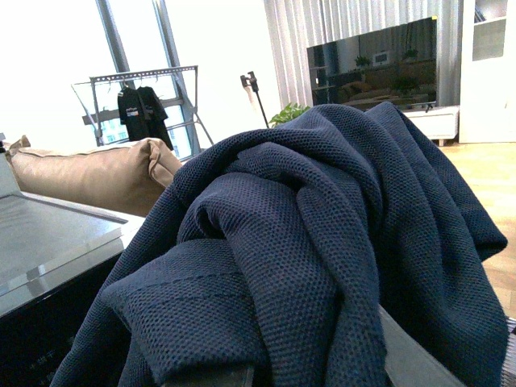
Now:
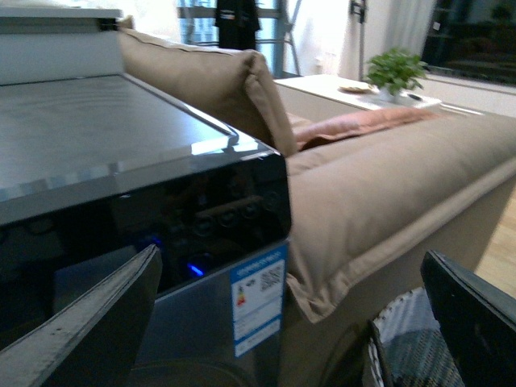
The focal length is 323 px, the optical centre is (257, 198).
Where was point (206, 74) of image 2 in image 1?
[109, 171]
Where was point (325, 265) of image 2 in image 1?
hidden
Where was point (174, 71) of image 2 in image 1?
[77, 176]
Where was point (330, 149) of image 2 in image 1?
hidden
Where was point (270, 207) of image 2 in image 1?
hidden
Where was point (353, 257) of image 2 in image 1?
hidden
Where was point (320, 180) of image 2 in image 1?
hidden
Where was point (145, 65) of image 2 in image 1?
[47, 178]
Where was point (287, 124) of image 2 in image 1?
hidden
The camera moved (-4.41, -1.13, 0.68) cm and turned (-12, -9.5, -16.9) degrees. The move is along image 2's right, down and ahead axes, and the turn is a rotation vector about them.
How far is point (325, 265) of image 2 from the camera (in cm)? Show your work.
In image 1: hidden, so can't triangulate
Depth by eye ≈ 43.3 cm
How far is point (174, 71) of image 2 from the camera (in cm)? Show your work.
In image 1: (77, 176)
Lens distortion: small
Corrected for the turn = (77, 176) rotated by (12, 9.5, 16.9) degrees = (157, 67)
Disparity in x = 157 − 174 = -17 px
Pixels from centre = 157 − 257 = -100 px
Depth = (focal length × move right − pixels from centre × move ahead) ÷ disparity = (323 × (-4.41) − (-100) × 0.68) ÷ (-17) = (-1424.43 − (-68)) ÷ (-17) = -1356.43 ÷ (-17) = 79.8 cm
